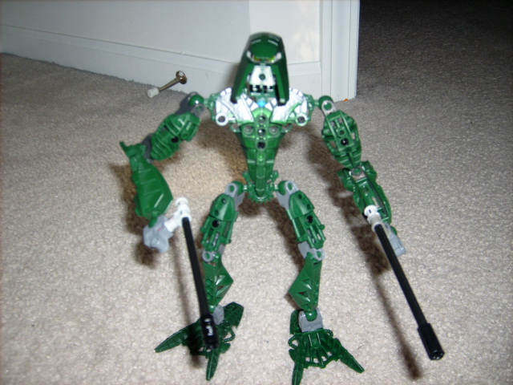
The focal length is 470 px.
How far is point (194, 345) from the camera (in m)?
0.359
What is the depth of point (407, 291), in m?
0.266
